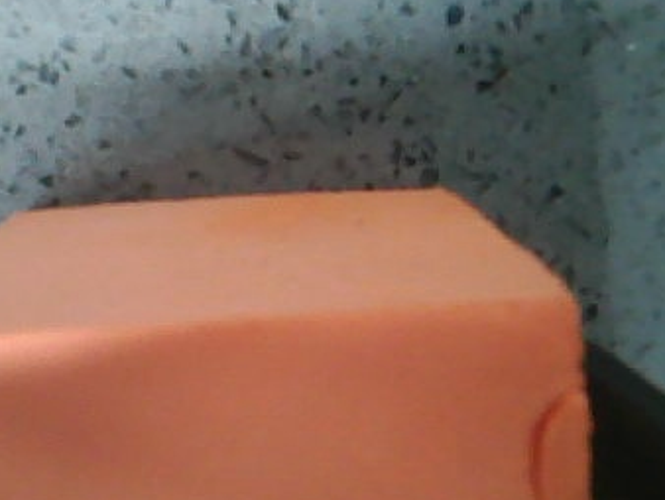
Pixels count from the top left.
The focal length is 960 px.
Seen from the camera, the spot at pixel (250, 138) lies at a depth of 13.8 centimetres.
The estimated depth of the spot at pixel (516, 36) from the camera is 14.1 centimetres.
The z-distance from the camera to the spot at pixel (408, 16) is 13.8 centimetres.
